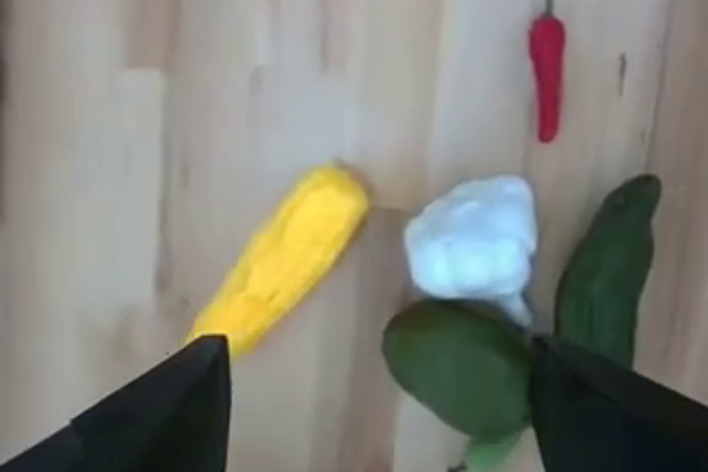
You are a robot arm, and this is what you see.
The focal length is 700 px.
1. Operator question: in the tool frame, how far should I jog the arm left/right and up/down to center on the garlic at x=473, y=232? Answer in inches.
right 2.1 in and down 1.4 in
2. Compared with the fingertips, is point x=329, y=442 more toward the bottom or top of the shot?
bottom
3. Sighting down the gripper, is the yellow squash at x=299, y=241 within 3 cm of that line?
no
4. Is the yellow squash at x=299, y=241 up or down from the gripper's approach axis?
down
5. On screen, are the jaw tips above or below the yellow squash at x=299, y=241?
below
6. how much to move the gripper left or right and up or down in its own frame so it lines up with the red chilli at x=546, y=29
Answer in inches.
right 3.5 in and up 1.7 in
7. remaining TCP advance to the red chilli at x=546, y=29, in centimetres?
22.2 cm
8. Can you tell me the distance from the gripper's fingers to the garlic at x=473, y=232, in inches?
7.3 in
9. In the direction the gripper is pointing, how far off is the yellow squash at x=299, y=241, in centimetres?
19.5 cm
